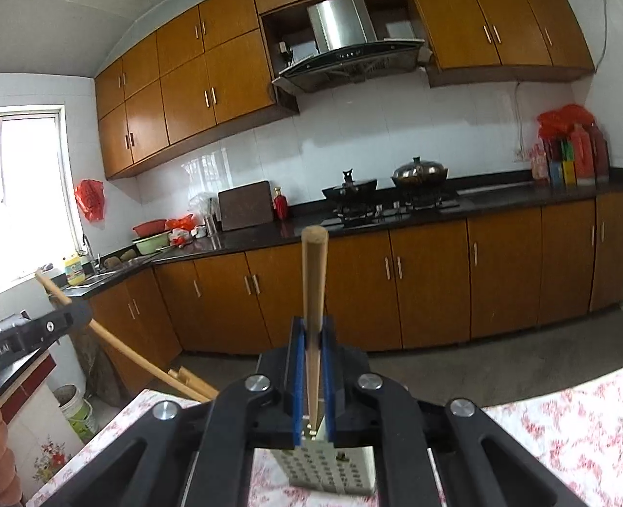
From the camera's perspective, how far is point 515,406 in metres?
0.359

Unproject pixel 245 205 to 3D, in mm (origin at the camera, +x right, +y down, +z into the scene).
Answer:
(-463, -337, 2042)

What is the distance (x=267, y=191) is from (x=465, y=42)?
1.562 meters

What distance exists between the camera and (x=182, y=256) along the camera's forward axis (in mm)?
1690

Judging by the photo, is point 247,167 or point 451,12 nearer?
point 451,12

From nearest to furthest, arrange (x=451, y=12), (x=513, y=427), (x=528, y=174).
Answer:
1. (x=513, y=427)
2. (x=451, y=12)
3. (x=528, y=174)

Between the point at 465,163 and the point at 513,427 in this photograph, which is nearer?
the point at 513,427

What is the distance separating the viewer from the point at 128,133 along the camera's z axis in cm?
180.0

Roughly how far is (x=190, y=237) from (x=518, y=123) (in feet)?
8.101

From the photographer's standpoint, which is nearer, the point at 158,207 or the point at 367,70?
the point at 367,70

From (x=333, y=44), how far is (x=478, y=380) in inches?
74.35

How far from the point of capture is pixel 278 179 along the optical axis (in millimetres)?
1991

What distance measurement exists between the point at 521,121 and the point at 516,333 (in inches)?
51.92

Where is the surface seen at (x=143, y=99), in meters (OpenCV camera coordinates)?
(-1.206, -1.104, 1.689)

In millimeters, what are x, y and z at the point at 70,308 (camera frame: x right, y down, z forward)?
(-165, 38, 154)

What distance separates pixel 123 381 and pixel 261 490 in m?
1.538

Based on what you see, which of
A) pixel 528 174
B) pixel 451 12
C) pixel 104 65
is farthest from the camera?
pixel 104 65

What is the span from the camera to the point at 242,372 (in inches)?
66.05

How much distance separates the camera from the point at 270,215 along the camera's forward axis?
200.9 cm

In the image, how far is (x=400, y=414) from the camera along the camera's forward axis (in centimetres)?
6.1

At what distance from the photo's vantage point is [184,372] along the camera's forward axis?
253mm

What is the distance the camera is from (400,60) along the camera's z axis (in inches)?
53.45

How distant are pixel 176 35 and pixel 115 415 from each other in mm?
2503
